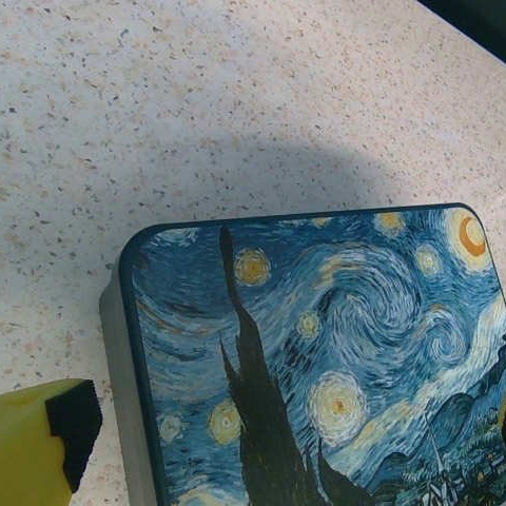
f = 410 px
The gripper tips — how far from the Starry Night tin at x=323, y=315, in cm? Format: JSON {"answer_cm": 5.2}
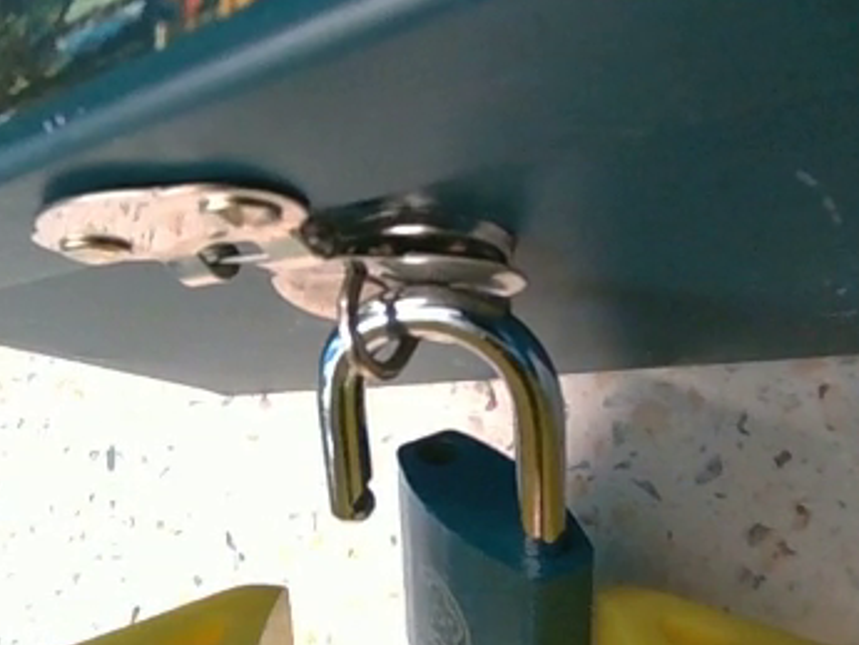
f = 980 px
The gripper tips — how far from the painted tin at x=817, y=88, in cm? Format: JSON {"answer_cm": 6.8}
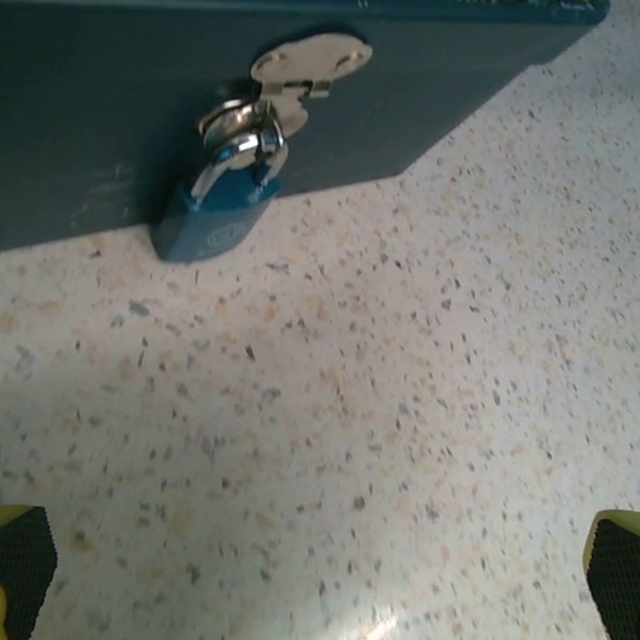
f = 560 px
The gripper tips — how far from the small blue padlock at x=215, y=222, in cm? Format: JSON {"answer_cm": 7.0}
